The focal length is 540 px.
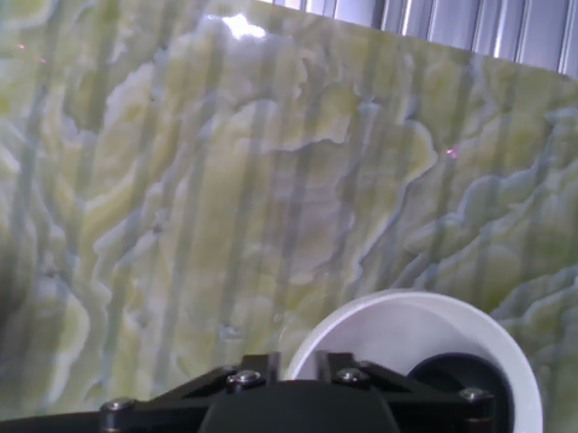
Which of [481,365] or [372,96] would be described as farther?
[372,96]

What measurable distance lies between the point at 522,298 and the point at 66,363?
1.190 feet

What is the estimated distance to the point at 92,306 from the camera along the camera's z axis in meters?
0.414

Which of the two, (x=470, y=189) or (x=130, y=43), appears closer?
(x=130, y=43)

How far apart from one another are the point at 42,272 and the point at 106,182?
80mm

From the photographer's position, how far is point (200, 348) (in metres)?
0.423

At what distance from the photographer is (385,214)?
0.437m

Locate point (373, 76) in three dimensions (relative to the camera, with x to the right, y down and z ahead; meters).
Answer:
(0.068, -0.112, 0.433)

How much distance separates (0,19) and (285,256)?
0.271 m

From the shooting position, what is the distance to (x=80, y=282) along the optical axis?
1.352 feet

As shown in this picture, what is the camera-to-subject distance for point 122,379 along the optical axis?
0.417 m

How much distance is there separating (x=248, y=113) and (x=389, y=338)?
207 millimetres

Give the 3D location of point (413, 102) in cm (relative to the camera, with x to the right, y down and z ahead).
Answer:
(10.1, -9.2, 43.7)

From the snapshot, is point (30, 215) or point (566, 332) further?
point (566, 332)

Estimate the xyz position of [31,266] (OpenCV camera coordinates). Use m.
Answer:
(-0.188, 0.037, 0.408)

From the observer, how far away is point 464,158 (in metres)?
0.442

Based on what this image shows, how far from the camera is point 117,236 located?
1.360ft

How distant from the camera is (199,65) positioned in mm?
418

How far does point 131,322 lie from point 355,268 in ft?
0.581

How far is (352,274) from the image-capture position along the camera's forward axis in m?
0.435

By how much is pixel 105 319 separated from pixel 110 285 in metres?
0.025
